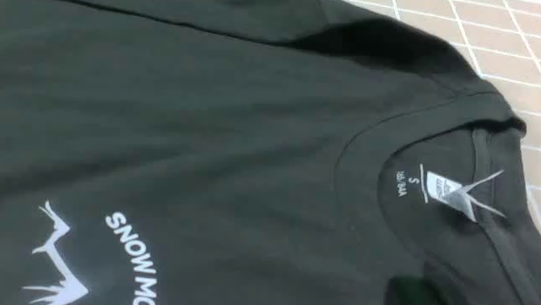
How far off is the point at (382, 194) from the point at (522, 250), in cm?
Approximately 6.5cm.

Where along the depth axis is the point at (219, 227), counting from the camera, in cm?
Approximately 34.0cm.

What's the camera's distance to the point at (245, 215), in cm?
35.0cm, roughly.

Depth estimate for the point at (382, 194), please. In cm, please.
Roughly 37.7cm from the viewpoint.

